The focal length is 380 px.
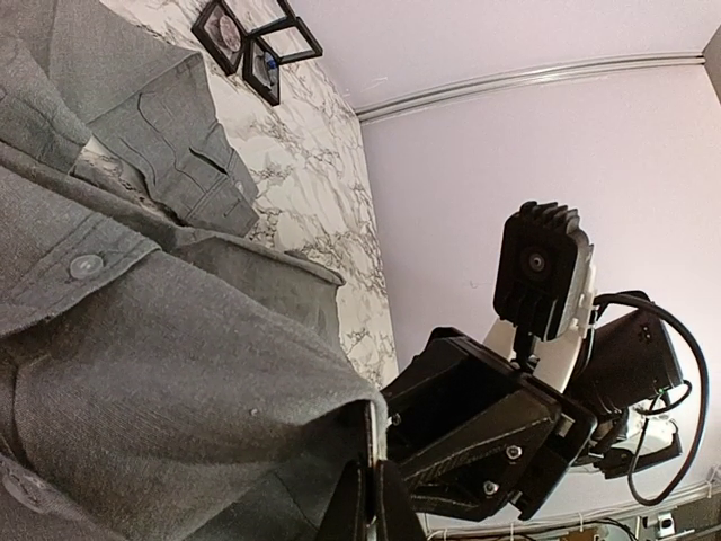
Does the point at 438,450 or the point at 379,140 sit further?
the point at 379,140

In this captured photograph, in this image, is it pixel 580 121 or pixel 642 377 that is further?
pixel 580 121

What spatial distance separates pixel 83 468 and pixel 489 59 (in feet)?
2.94

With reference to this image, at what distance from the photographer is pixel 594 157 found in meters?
0.72

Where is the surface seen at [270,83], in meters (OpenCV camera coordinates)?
(-0.119, -0.238, 0.415)

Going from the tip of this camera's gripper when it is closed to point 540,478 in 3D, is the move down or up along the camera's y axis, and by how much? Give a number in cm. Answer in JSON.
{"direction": "down", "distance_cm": 4.0}

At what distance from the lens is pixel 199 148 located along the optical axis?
10.86 inches

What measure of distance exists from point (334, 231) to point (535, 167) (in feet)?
1.62

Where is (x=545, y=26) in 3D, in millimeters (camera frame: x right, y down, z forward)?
(360, -509, 595)

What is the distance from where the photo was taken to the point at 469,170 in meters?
0.80

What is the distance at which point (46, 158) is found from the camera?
122 millimetres

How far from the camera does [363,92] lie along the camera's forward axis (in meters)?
0.79

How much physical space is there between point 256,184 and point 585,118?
763mm

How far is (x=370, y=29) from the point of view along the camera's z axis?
59.0cm

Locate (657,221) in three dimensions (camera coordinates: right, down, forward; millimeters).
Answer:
(633, -124, 661)

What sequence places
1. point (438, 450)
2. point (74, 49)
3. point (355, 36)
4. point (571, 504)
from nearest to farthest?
point (438, 450) < point (74, 49) < point (355, 36) < point (571, 504)

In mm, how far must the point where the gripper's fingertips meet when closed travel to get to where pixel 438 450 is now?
39

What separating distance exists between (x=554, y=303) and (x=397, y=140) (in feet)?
2.60

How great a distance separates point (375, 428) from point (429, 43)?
2.488 ft

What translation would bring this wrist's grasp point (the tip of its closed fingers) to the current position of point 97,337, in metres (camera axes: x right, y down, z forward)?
(-0.083, -0.035, 0.001)

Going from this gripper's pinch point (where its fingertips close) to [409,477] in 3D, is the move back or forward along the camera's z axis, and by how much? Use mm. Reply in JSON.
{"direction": "forward", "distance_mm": 20}

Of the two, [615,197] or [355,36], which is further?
[615,197]

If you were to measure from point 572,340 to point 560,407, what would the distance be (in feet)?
0.10

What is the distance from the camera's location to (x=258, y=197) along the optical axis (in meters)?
0.38

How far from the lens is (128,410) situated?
84mm

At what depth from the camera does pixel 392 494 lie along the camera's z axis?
7.3 centimetres

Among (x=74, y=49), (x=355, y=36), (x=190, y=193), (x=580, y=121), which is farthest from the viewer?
(x=580, y=121)
